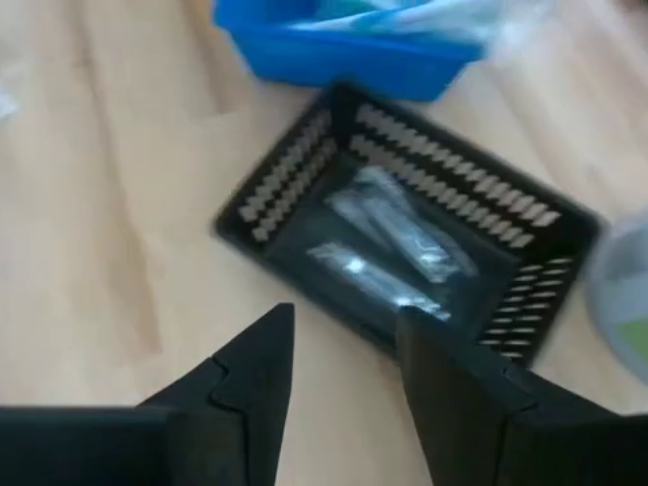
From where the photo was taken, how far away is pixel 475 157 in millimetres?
223

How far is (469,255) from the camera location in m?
0.256

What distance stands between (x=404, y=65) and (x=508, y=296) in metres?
0.142

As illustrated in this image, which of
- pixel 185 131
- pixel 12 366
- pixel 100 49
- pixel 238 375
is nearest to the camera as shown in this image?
pixel 238 375

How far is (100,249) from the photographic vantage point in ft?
0.853

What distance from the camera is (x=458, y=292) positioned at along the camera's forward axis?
0.813 ft

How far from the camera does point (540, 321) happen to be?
20.1 centimetres

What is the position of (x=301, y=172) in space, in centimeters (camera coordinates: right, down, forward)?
(-1.3, -4.0, 24.9)

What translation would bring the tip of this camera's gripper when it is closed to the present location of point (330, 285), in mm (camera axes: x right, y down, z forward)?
(-4, 5, 141)

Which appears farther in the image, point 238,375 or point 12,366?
point 12,366

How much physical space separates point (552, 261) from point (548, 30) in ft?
0.615

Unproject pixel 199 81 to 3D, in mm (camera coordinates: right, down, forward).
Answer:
(-86, -110, 298)

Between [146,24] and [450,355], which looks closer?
[450,355]

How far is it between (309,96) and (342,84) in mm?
64

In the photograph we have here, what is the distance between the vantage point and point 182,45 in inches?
12.15

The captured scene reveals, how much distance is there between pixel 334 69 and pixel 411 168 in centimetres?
7.8

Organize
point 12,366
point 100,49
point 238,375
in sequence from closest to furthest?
point 238,375, point 12,366, point 100,49

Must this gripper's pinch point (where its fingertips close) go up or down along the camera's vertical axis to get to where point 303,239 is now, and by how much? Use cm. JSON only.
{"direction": "up", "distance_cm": 2.1}

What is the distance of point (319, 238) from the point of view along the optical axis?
0.851 feet

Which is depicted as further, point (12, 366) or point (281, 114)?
point (281, 114)

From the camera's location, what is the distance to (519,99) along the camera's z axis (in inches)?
11.61

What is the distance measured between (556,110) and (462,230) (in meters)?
0.112

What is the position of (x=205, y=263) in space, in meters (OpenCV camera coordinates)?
(-0.070, 0.012, 0.257)

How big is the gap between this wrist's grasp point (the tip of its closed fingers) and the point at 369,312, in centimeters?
13.9

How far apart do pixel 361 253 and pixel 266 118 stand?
11.2 centimetres

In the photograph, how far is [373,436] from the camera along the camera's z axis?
22.8 centimetres

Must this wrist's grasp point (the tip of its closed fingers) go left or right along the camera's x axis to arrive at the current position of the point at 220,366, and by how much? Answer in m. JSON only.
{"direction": "left", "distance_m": 0.024}
